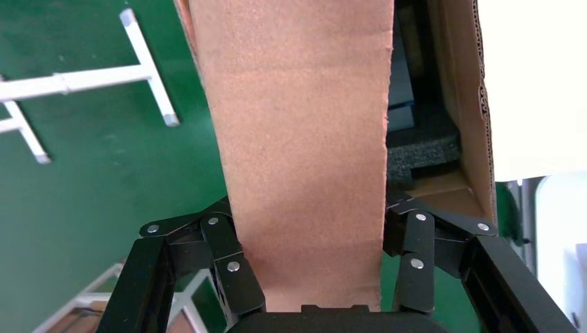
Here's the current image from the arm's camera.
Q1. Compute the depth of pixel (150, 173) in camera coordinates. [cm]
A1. about 157.2 centimeters

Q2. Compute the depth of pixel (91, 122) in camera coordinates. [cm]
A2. about 151.2 centimeters

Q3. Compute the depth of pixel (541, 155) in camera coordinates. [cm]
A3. about 48.7 centimeters

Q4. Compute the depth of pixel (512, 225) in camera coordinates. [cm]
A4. about 87.3 centimeters

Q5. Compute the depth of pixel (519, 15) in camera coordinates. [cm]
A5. about 40.8 centimeters

